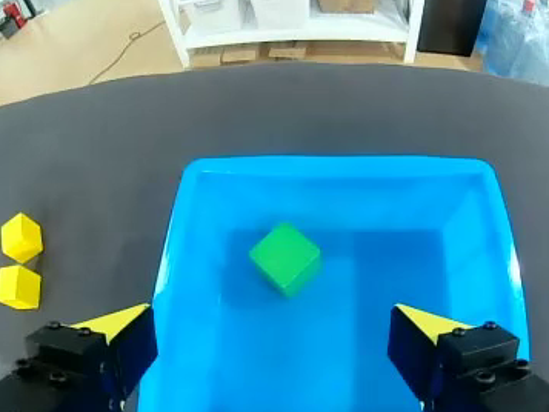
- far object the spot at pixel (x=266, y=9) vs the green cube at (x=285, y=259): the spot at pixel (x=266, y=9)
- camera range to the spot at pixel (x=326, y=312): 188 millimeters
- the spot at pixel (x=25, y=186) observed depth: 288 millimeters
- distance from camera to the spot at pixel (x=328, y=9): 1288 millimeters
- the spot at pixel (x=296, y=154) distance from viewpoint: 254 millimeters
